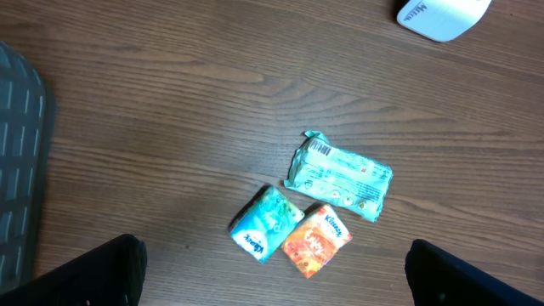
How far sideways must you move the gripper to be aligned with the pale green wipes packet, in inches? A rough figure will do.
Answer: Right 3 in
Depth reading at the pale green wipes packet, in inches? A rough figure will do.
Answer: 13 in
